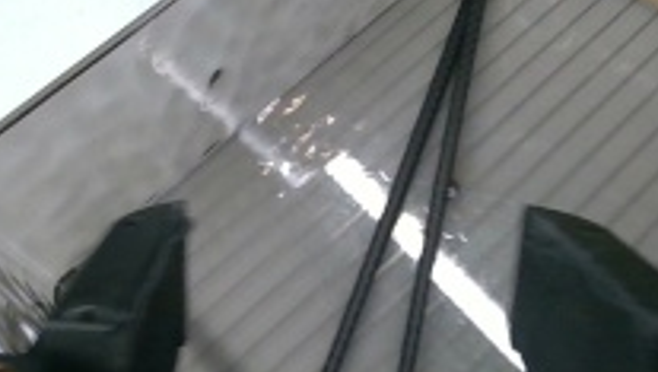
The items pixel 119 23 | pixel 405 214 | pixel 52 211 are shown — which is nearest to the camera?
pixel 52 211

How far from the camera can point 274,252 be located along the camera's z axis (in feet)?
0.790

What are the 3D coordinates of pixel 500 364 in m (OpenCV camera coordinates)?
(0.052, 0.055, 0.214)

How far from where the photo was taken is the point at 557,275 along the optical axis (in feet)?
0.304

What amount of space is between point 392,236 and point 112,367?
17.5 centimetres

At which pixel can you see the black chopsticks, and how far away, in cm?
(424, 287), 22.8 cm

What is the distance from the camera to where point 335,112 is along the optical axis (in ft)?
0.869

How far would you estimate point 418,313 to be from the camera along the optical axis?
0.732ft

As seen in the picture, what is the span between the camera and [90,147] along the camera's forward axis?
0.216m

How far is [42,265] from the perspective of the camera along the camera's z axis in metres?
0.233

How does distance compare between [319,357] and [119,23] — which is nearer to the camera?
[319,357]

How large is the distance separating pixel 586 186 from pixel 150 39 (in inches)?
5.93

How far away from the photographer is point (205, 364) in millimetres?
226

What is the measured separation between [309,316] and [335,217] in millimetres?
37

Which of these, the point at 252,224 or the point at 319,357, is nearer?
the point at 319,357

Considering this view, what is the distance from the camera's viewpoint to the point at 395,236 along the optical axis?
23.8 cm

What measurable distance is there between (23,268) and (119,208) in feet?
0.127

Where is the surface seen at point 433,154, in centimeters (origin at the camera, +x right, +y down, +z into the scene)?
(3.7, -1.1, 25.1)
